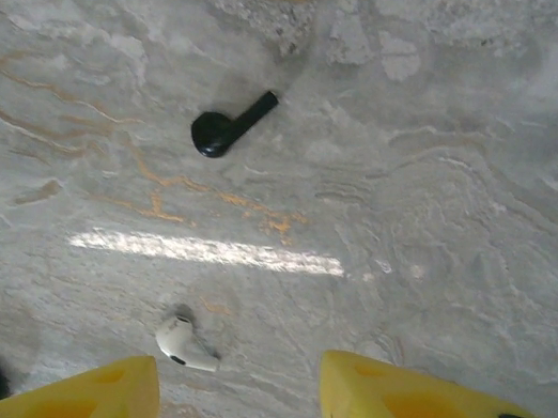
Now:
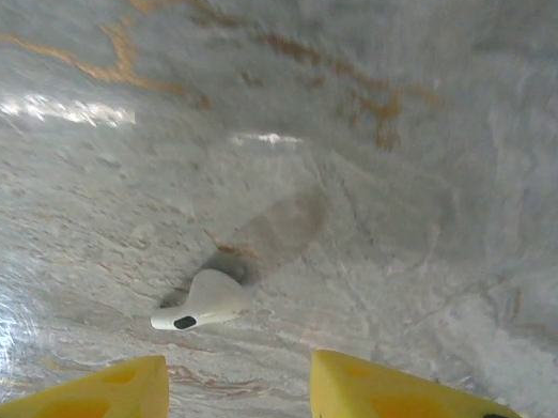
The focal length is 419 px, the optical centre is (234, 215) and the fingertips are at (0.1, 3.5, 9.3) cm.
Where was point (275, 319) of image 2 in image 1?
[247, 362]
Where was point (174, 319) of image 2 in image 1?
[174, 359]
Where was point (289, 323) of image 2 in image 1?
[256, 365]
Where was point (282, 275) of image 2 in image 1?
[246, 327]
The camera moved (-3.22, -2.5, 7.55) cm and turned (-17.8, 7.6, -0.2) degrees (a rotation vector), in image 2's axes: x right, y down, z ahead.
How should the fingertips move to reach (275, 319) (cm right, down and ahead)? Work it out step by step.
In image 1: (247, 362)
Lens distortion: small
Corrected for the turn = (247, 362) rotated by (17.8, -7.6, 0.2) degrees = (191, 226)
Shift in y = 226 − 319 = -93 px
Pixels from centre = 226 − 215 = 11 px
Depth = (focal length × move down − pixels from centre × move ahead) / shift = (419 × (-2.5) − 11 × 7.55) / (-93) = (-1047.5 − 83.05) / (-93) = -1130.55 / (-93) = 12.2 cm
Right of the camera = (x − centre x) × depth / focal length = (275 − 234) × 12.2 / 419 = 1.2 cm
Down from the camera = (y − centre y) × depth / focal length = (319 − 215) × 12.2 / 419 = 3.0 cm
From the fingertips = (right, down, depth) − fingertips = (1.2, 3.0, 12.2) − (0.1, 3.5, 9.3) = (1.1, -0.5, 2.9) cm
Between the fingers? no
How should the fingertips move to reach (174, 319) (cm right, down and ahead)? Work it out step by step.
In image 1: (174, 359)
Lens distortion: small
Corrected for the turn = (174, 359) rotated by (17.8, -7.6, 0.2) degrees = (120, 225)
Shift in y = 225 − 319 = -94 px
Pixels from centre = 225 − 215 = 10 px
Depth = (focal length × move down − pixels from centre × move ahead) / shift = (419 × (-2.5) − 10 × 7.55) / (-94) = (-1047.5 − 75.5) / (-94) = -1123 / (-94) = 11.9 cm
Right of the camera = (x − centre x) × depth / focal length = (174 − 234) × 11.9 / 419 = -1.7 cm
Down from the camera = (y − centre y) × depth / focal length = (319 − 215) × 11.9 / 419 = 3.0 cm
From the fingertips = (right, down, depth) − fingertips = (-1.7, 3.0, 11.9) − (0.1, 3.5, 9.3) = (-1.8, -0.5, 2.6) cm
Between the fingers? no
